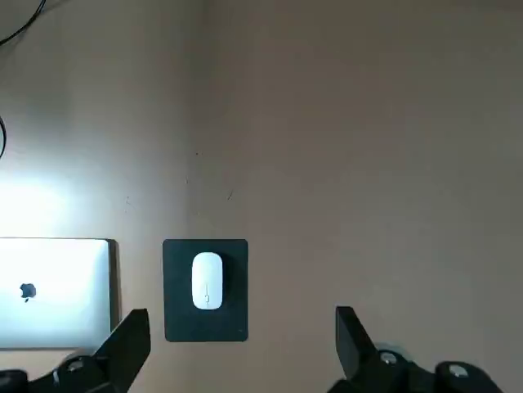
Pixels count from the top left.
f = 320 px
* **range to the white mouse from gripper tips:** 44.1cm.
